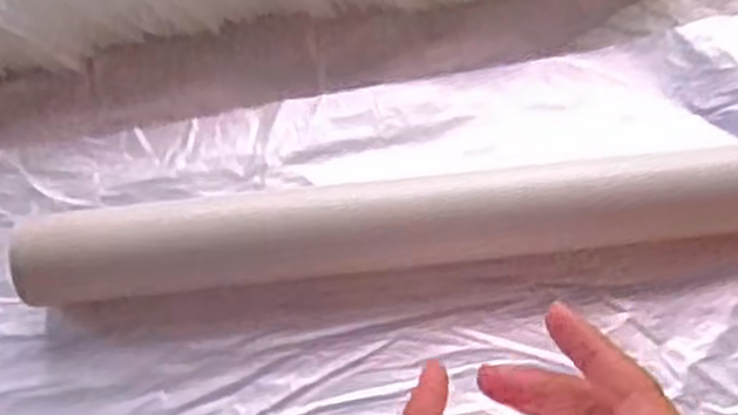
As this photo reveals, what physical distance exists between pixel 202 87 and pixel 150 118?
3.0 cm

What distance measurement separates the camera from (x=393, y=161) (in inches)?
17.36

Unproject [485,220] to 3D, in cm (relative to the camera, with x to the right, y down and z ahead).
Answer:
(5.2, 0.6, 41.1)

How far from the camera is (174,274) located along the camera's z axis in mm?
413

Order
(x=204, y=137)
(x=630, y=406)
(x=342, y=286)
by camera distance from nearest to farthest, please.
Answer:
1. (x=630, y=406)
2. (x=342, y=286)
3. (x=204, y=137)

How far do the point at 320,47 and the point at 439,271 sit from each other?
143mm

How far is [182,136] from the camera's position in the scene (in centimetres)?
46.0

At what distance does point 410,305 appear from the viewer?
406 millimetres

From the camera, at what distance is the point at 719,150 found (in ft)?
1.298

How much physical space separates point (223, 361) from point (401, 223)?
0.097m

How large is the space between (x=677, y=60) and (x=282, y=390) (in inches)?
9.57

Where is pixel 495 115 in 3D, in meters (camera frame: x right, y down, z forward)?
(0.061, -0.044, 0.448)

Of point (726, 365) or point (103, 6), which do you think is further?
point (103, 6)

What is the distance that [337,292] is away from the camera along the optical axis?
0.411 metres

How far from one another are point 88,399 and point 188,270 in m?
0.067

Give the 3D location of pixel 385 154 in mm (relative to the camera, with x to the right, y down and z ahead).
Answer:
(8, -25, 444)

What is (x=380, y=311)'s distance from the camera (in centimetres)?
40.5

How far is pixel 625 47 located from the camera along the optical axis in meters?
0.454

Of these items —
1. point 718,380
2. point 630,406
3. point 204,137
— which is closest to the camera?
point 630,406

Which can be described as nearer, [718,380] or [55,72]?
[718,380]

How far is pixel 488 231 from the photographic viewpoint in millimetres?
410

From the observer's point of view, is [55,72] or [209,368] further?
[55,72]
